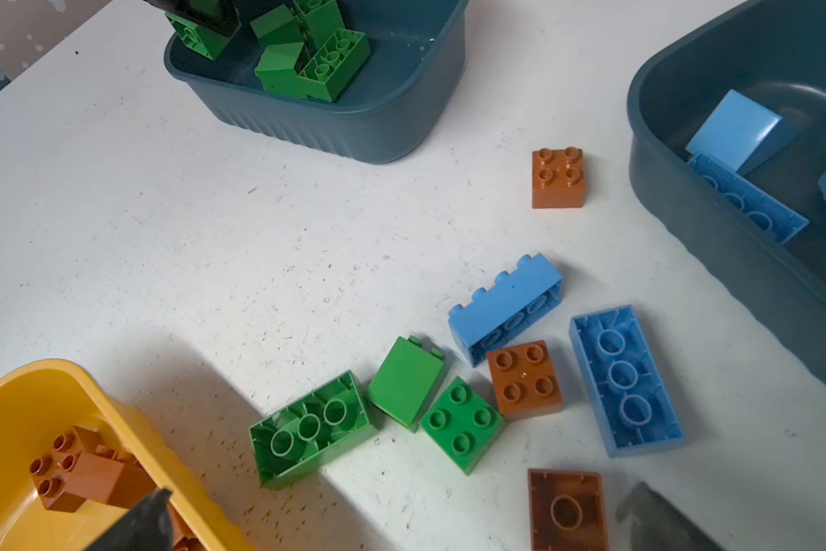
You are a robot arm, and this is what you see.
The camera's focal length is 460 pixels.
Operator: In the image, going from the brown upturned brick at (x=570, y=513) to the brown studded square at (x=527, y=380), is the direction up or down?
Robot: up
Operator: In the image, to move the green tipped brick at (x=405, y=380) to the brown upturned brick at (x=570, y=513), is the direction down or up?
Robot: down
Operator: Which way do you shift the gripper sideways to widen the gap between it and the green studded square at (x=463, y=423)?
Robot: left
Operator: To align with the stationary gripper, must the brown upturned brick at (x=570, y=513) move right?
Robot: No
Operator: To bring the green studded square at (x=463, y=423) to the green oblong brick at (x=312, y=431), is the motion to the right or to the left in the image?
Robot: left
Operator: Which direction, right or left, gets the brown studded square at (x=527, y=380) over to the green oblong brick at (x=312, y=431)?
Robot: left
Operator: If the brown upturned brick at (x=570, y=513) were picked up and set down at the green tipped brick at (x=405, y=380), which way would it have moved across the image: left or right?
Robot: left
